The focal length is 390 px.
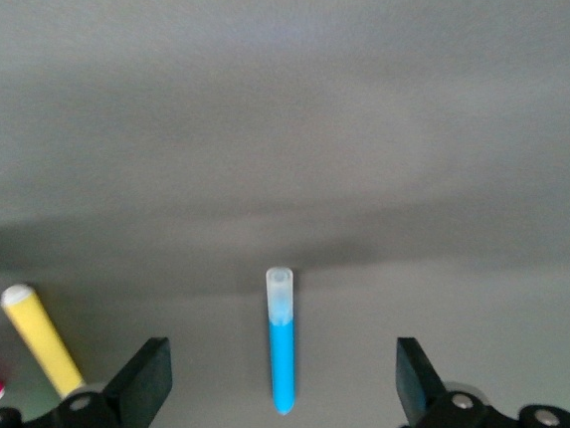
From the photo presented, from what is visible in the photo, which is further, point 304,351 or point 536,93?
point 304,351

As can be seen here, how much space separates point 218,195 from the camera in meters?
0.195

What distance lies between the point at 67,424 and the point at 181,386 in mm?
202

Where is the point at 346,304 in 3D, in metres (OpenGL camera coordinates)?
(0.037, -0.054, -0.230)

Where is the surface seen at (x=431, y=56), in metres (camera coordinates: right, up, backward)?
(0.059, 0.064, -0.153)

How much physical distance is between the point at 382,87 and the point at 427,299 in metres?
0.129

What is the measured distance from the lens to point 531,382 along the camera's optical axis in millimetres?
261

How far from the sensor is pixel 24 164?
0.631 feet

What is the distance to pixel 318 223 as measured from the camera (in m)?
0.200

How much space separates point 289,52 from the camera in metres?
0.156

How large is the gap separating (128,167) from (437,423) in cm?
16.7

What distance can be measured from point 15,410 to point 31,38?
0.458 ft

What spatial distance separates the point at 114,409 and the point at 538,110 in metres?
0.195

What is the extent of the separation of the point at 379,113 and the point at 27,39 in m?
0.149

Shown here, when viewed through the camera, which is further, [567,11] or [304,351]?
[304,351]

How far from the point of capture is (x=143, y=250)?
8.55 inches

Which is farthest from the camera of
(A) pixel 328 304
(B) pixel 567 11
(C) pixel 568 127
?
(A) pixel 328 304

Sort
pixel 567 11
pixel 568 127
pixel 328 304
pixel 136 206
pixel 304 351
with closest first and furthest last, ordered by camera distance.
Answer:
1. pixel 567 11
2. pixel 568 127
3. pixel 136 206
4. pixel 328 304
5. pixel 304 351

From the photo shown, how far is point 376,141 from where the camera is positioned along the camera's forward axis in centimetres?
17.4

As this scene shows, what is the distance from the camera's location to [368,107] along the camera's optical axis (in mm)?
166

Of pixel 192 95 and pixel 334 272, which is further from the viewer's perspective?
pixel 334 272

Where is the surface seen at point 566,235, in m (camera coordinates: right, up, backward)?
(0.148, -0.011, -0.194)

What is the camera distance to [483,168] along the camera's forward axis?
178mm
